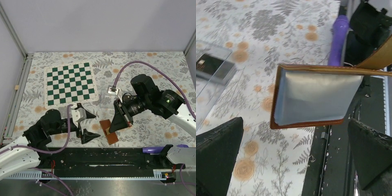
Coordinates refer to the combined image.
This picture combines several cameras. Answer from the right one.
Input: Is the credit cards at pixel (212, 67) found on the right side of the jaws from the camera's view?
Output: No.
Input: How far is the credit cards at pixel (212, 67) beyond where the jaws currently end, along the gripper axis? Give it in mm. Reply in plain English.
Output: Close to 242 millimeters.
